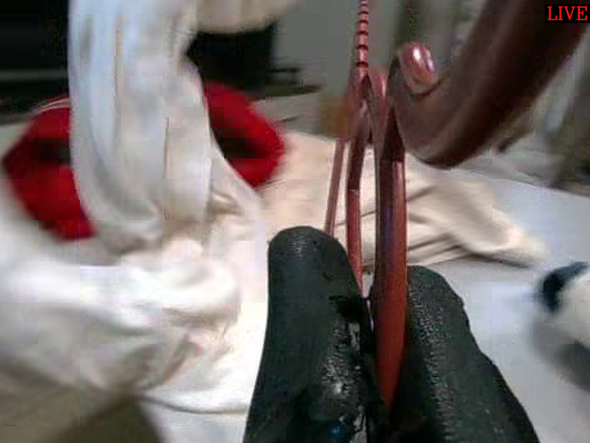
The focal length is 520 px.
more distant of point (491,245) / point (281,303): Point (491,245).
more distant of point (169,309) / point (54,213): Point (54,213).
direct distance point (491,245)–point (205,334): 13.0 in.
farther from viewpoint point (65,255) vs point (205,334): Point (65,255).
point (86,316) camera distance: 11.1 in.
